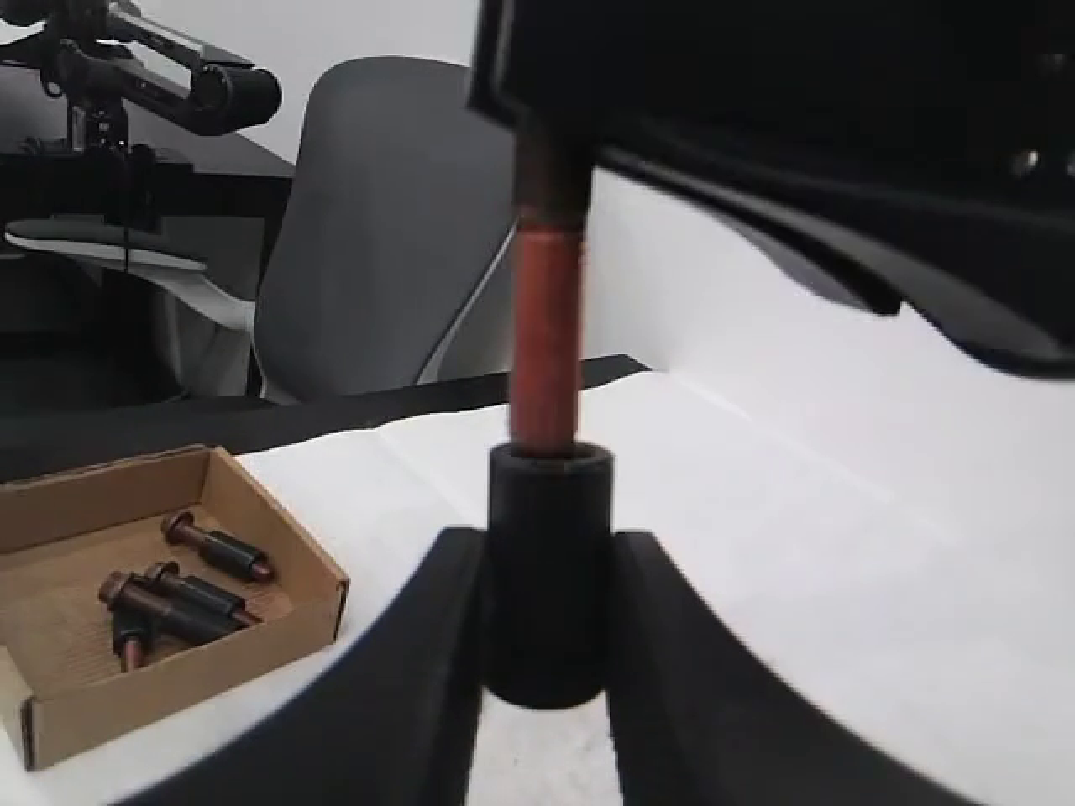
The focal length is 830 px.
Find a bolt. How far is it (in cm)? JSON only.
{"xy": [225, 553], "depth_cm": 46.5}
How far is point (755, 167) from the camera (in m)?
0.09
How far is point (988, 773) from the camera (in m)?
0.45
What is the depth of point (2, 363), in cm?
189.6
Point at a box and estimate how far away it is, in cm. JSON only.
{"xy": [84, 524], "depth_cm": 47.5}
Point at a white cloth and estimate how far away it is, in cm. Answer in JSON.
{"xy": [924, 633], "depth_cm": 56.5}
